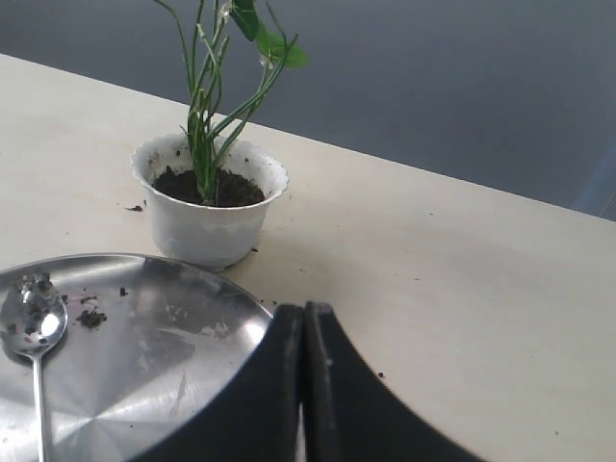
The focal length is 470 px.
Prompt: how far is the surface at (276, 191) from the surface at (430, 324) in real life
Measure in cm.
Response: 17.9 cm

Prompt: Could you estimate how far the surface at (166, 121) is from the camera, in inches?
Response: 25.3 in

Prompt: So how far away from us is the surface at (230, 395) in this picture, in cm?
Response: 7.6 cm

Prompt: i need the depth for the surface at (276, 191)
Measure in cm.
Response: 38.3 cm

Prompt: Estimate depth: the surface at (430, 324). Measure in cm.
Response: 41.5 cm

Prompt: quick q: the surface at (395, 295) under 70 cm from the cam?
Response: Yes

